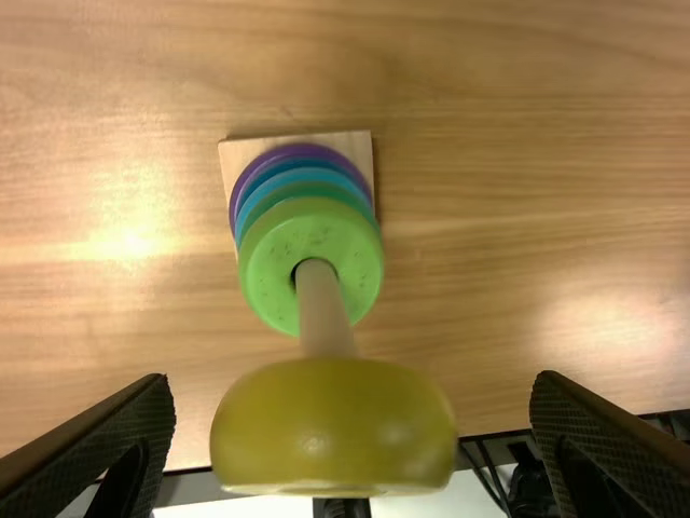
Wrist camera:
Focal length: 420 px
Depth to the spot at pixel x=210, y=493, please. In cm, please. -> About 34.6 cm.
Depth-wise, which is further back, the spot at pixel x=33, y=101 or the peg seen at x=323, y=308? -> The spot at pixel x=33, y=101.
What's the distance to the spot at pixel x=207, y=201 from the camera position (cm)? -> About 25.2 cm.
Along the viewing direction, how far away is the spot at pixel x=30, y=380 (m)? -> About 0.275 m.
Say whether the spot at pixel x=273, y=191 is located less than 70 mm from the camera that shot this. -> No.
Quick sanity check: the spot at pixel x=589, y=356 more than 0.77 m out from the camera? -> No.
